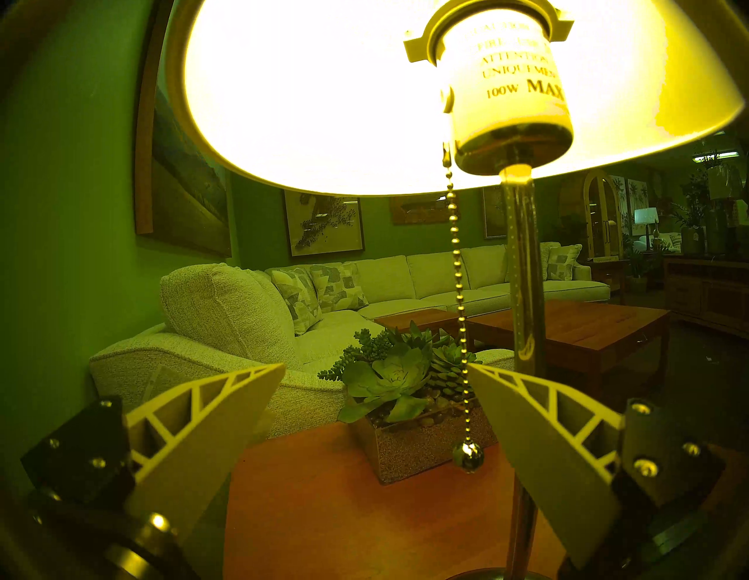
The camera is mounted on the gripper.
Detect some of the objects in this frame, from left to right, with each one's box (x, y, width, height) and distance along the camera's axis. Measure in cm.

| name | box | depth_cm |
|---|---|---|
| beige sectional sofa | [90, 246, 519, 190] | 56.4 |
| framed picture | [134, 0, 97, 257] | 95.3 |
| wooden coffee table | [223, 423, 342, 157] | 32.7 |
| patterned throw pillow | [270, 267, 52, 69] | 176.7 |
| framed picture | [284, 190, 80, 66] | 265.5 |
| patterned throw pillow | [310, 263, 58, 50] | 226.8 |
| potted plant | [318, 322, 178, 162] | 36.3 |
| succulent planter | [350, 398, 147, 87] | 35.5 |
| wooden coffee table | [374, 308, 85, 31] | 126.8 |
| framed picture | [389, 192, 62, 33] | 302.0 |
| wooden coffee table | [467, 301, 202, 98] | 117.4 |
| framed picture | [482, 186, 25, 53] | 321.3 |
| patterned throw pillow | [548, 244, 34, 37] | 272.7 |
| wooden cabinet | [559, 169, 64, 94] | 362.4 |
| potted plant | [622, 233, 25, 61] | 365.1 |
| table lamp | [634, 207, 25, 44] | 419.3 |

